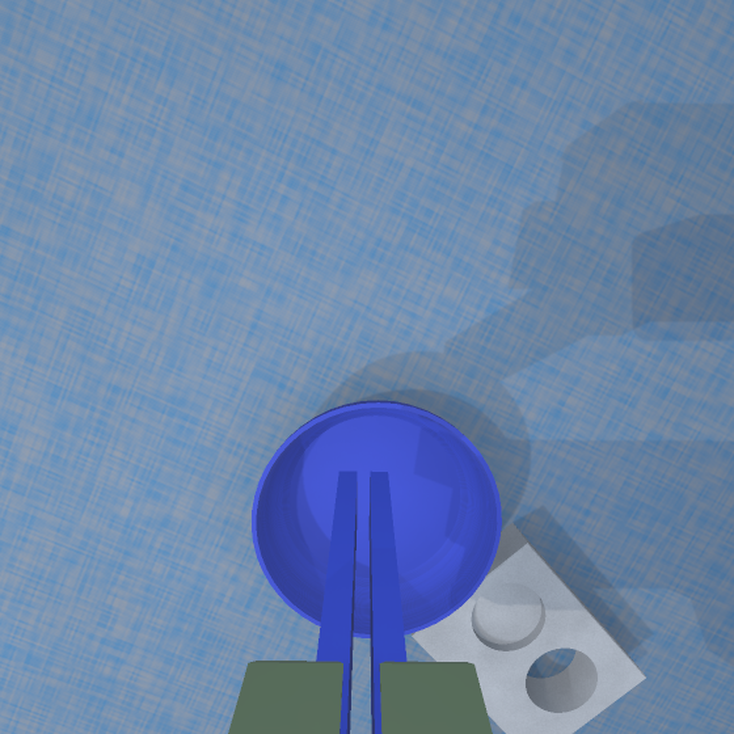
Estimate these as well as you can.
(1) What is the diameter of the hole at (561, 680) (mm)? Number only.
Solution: 34
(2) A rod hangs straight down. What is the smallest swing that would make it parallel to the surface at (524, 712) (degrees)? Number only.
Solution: 90
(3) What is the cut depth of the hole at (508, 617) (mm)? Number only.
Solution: 4
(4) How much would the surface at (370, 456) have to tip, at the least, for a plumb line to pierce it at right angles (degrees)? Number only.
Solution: 0
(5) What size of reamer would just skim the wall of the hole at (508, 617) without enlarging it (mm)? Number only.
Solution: 34
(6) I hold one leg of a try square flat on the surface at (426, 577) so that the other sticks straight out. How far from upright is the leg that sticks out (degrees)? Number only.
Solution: 54
